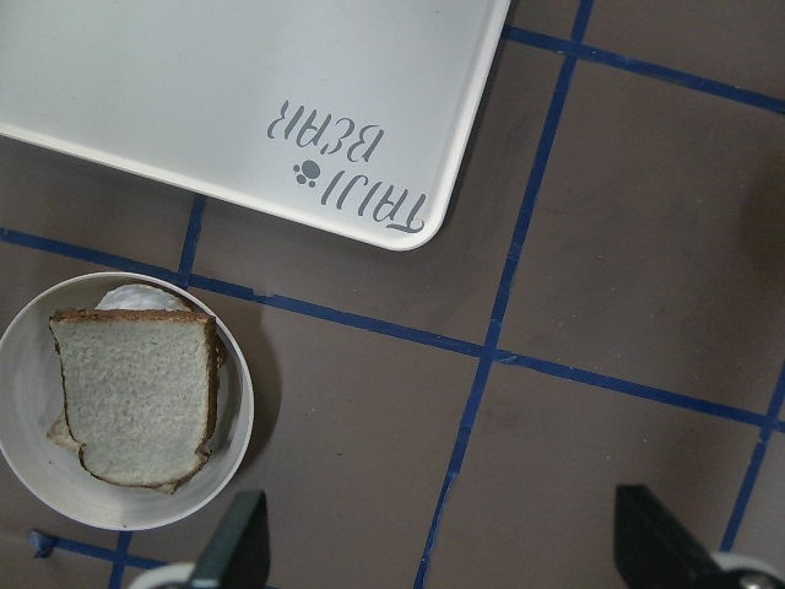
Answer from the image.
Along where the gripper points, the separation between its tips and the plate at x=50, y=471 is 27.9 centimeters.
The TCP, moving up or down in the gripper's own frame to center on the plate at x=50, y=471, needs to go 10.8 centimeters down.
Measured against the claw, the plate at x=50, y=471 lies left.
